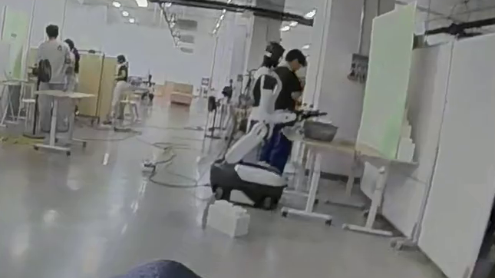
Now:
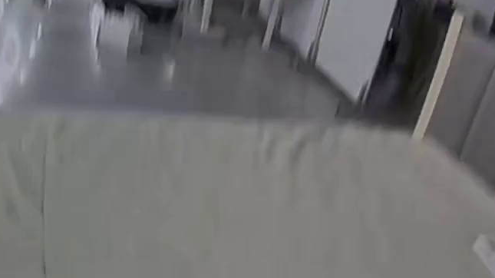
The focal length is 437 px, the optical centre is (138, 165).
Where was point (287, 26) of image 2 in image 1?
[390, 205]
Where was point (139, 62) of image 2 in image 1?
[244, 247]
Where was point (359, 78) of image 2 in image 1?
[462, 264]
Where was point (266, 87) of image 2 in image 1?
[368, 276]
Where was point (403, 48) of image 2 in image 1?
out of view
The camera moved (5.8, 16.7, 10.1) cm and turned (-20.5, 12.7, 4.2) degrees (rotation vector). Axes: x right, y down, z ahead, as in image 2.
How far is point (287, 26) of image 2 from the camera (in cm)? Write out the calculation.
Same point in image 1: (390, 205)
Lens distortion: too large to triangulate
Depth ≈ 405.3 cm
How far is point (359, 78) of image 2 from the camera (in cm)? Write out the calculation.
Same point in image 1: (462, 264)
Lens distortion: too large to triangulate
Depth ≈ 275.2 cm
